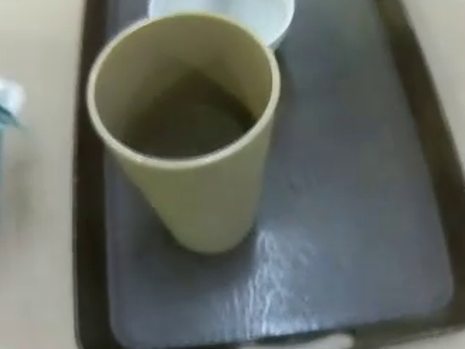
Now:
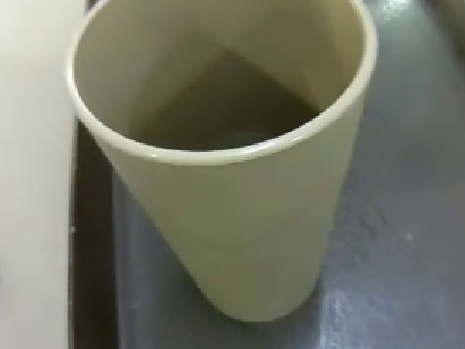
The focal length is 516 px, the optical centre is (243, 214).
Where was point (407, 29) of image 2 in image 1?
[349, 17]
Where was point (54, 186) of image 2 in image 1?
[58, 142]
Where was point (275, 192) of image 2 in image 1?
[209, 181]
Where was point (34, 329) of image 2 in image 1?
[43, 254]
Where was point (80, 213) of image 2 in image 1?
[79, 166]
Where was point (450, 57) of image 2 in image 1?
[382, 49]
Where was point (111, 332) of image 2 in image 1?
[101, 256]
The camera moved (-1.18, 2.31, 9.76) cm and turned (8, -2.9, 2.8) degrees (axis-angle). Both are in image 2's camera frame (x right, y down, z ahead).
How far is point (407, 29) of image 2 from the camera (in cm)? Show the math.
Same point in image 1: (349, 17)
Lens distortion: too large to triangulate
Depth by eye ≈ 36.4 cm
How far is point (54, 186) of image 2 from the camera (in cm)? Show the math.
Same point in image 1: (58, 142)
Lens distortion: too large to triangulate
Depth by eye ≈ 31.6 cm
